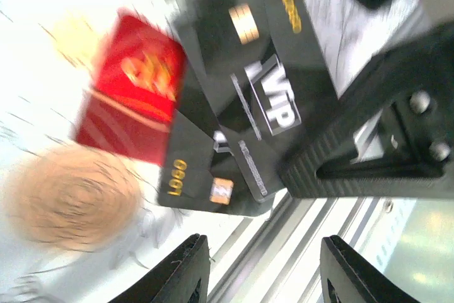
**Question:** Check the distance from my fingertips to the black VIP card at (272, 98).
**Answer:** 2.5 inches

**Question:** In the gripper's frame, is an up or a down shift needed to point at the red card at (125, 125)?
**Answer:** up

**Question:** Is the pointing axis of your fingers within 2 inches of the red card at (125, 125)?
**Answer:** nope

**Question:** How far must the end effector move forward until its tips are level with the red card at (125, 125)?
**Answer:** 1.2 inches

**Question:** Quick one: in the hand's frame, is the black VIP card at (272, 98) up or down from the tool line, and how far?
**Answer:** up by 1.6 inches

